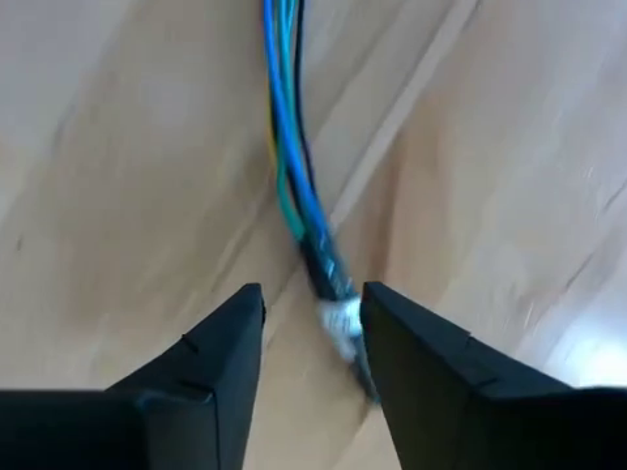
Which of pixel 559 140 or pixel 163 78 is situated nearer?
pixel 163 78

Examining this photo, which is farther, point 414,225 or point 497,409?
point 414,225

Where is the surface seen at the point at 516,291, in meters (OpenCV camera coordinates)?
(0.073, 0.021, 0.158)

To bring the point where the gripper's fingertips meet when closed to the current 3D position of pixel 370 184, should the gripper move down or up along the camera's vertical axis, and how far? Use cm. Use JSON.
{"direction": "up", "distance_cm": 3.5}

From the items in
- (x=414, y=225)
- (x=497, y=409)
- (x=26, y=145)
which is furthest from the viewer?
(x=414, y=225)

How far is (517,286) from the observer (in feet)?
0.516

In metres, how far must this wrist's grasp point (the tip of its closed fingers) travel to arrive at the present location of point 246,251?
0.038

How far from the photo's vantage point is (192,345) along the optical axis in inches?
2.75

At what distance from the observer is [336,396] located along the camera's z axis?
14.8 cm

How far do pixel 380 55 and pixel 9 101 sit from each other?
111 millimetres

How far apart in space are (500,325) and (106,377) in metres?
0.137

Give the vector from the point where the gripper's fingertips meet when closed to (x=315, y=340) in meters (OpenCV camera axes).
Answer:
(-0.003, 0.017, 0.034)

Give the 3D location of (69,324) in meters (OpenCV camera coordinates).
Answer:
(-0.075, 0.028, 0.125)

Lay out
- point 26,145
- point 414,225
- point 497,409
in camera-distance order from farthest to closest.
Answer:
1. point 414,225
2. point 26,145
3. point 497,409

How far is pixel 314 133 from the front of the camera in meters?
0.135

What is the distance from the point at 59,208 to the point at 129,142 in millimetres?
28

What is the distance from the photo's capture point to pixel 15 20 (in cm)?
11.2

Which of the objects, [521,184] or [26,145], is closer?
[26,145]

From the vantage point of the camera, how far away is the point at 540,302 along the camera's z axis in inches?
6.31

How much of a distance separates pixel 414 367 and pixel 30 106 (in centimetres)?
12.2

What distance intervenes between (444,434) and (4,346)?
0.126 metres

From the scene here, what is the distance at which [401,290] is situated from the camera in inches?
5.82

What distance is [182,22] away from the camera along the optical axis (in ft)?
0.401

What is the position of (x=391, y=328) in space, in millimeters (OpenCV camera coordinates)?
(15, 19, 86)

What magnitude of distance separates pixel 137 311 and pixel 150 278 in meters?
0.011

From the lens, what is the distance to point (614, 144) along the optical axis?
0.159 metres

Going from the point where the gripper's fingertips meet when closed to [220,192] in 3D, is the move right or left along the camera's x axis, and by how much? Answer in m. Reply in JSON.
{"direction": "left", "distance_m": 0.033}
